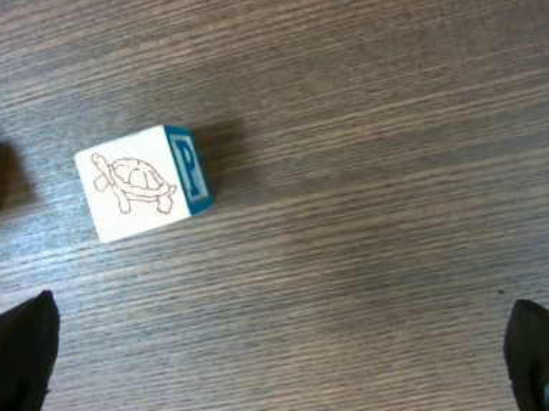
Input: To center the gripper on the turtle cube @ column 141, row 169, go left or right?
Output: Left.
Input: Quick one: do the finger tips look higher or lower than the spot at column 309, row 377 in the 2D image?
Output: Higher.
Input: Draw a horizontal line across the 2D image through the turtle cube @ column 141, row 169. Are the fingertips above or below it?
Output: Below.
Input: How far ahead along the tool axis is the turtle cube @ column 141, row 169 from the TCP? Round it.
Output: 2 in.
